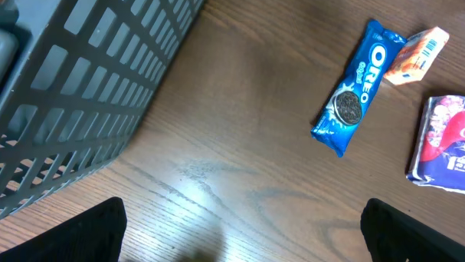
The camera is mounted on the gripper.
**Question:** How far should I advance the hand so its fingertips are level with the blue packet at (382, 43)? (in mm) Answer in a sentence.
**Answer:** Along the gripper's pointing direction, the blue packet lies ahead of the fingertips by 295 millimetres.

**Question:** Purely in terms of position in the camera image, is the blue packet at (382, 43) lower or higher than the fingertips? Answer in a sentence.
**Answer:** In the camera image, the blue packet at (382, 43) appears higher than the fingertips.

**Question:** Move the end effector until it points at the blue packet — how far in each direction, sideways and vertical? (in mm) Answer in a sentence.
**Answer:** The sideways and vertical offset from the gripper's axis to the blue packet is 199 millimetres to the right and 20 millimetres up.

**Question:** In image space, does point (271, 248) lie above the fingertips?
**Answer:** No.

